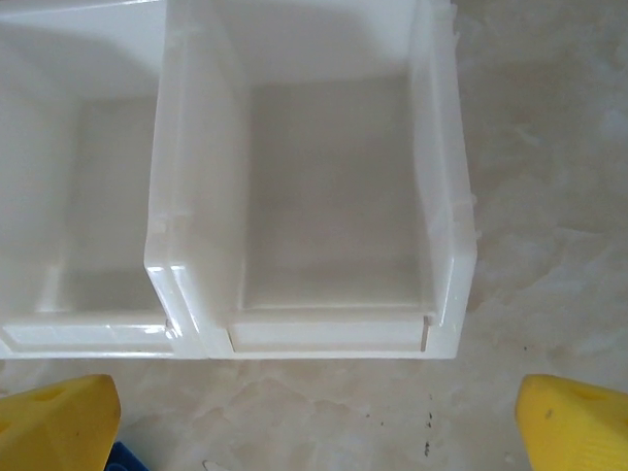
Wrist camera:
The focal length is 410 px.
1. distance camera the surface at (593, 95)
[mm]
roughly 239 millimetres
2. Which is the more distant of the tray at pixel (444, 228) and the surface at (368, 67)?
the surface at (368, 67)
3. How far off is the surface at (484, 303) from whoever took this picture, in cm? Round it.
roughly 22 centimetres
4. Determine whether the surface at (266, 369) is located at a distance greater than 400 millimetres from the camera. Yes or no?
no
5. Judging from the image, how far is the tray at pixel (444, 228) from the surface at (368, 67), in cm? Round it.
roughly 14 centimetres
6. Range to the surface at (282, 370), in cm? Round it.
roughly 22 centimetres
